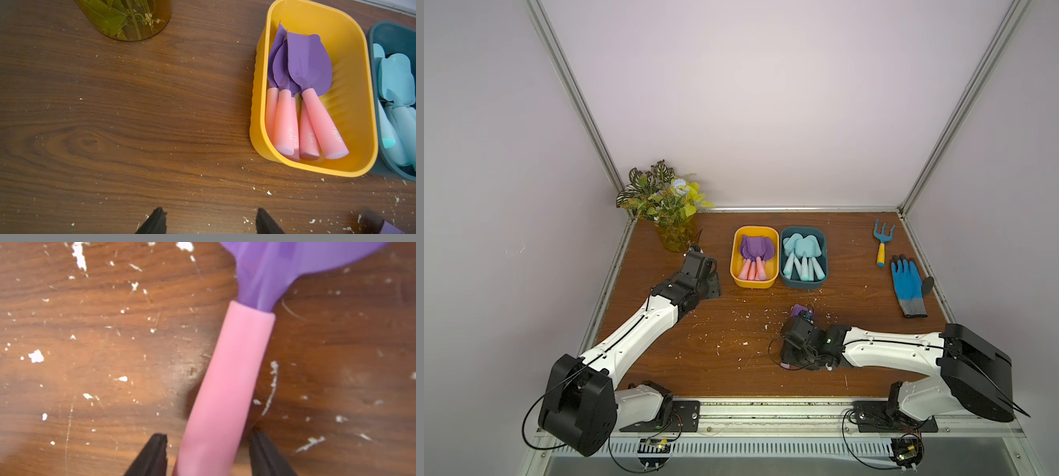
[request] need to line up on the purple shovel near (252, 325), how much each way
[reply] 1.4 cm to the right; 5.7 cm up
